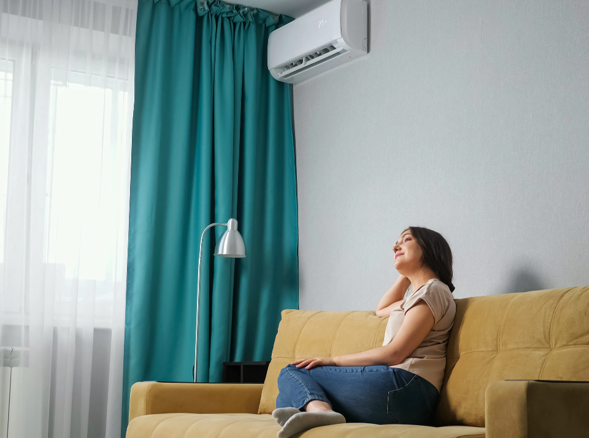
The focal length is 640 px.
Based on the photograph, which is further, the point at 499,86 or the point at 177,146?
the point at 177,146

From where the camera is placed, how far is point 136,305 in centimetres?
339

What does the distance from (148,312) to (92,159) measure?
0.87 metres

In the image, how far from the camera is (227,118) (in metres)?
3.72

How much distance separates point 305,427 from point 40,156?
7.18 ft

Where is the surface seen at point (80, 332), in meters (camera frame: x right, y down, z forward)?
(-1.10, 0.58, 3.28)

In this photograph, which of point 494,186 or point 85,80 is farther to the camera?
point 85,80

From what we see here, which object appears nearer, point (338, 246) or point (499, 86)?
point (499, 86)

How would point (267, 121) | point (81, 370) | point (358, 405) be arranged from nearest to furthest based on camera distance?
point (358, 405)
point (81, 370)
point (267, 121)

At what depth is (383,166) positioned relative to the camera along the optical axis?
3.27 meters

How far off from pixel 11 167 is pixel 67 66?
0.61 m

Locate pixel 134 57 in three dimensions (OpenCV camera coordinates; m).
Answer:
(-0.90, -0.90, 3.57)

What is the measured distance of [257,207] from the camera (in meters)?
3.84

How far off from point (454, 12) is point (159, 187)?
179 cm

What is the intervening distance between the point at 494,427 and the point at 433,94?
6.56 ft

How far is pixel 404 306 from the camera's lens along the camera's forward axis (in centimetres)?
219

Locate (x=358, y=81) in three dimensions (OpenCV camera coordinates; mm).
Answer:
(352, -753, 3506)

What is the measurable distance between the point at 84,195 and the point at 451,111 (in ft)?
6.27

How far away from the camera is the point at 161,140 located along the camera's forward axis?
360 centimetres

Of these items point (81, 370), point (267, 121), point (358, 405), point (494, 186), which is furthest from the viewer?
point (267, 121)

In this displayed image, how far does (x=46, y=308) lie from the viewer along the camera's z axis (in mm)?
3195

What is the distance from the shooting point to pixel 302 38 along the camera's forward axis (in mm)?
3609

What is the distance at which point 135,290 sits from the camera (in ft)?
11.2
